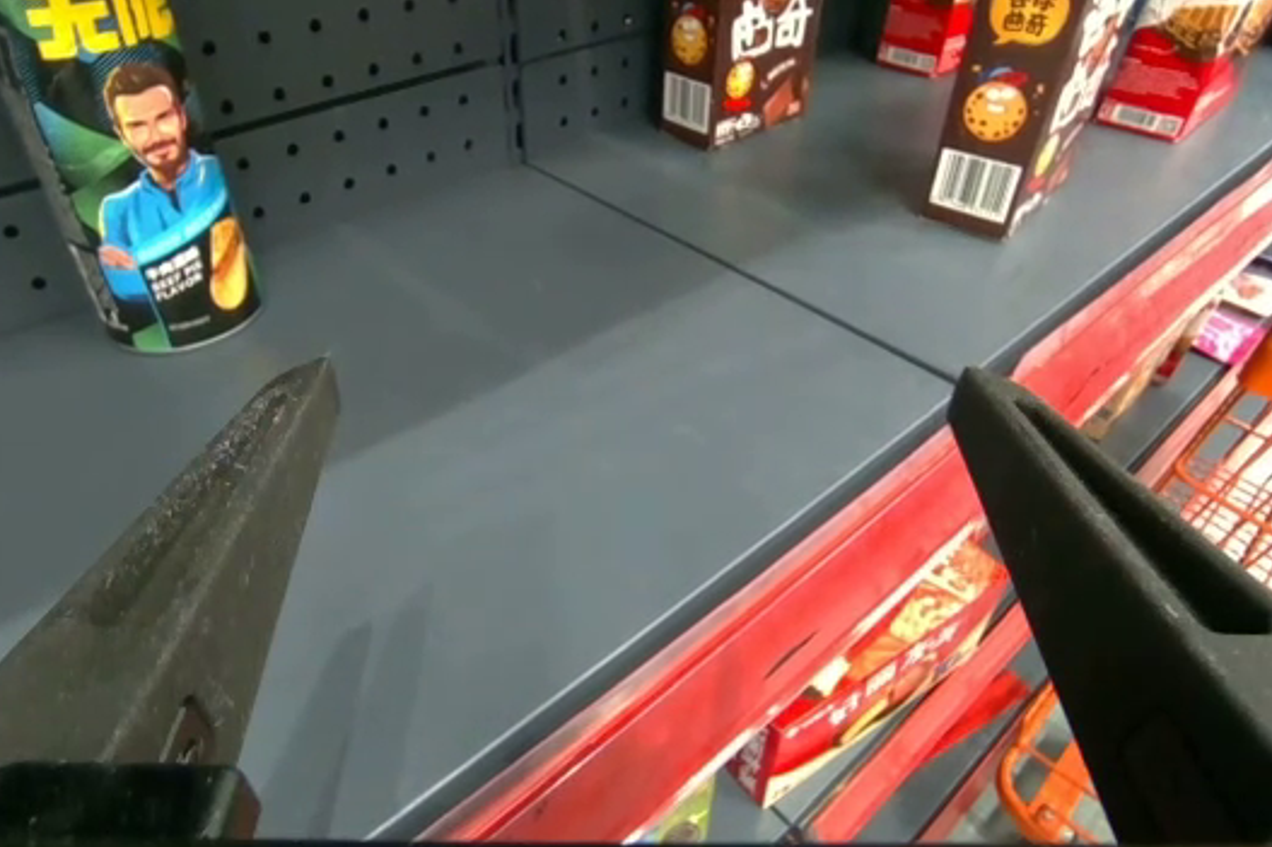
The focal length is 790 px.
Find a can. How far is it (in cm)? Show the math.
Location: (80, 47)
Edge pixels: (44, 184), (200, 113)
Apparent size = √((200 − 44)² + (184 − 113)²) = 171 px
True size ≈ 7.2 cm
Depth = focal length × true size ÷ apparent size = 790 × 7.2 ÷ 171 = 33.3 cm
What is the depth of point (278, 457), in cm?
10.2
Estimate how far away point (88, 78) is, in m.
0.312
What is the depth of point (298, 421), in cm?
10.9
